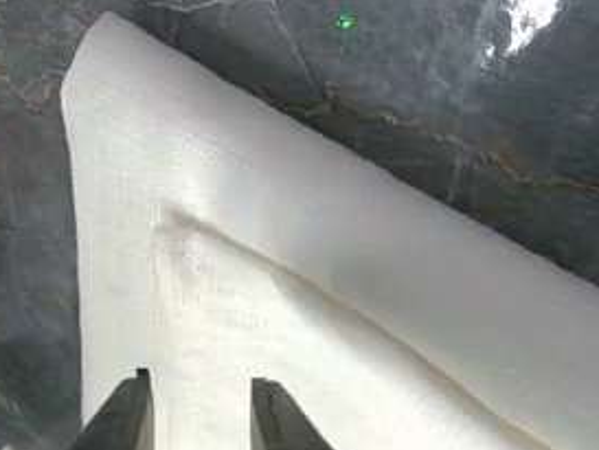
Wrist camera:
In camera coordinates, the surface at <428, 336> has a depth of 14.7 centimetres.
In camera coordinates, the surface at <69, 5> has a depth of 17.9 centimetres.
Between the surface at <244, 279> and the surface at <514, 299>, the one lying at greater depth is the surface at <244, 279>.
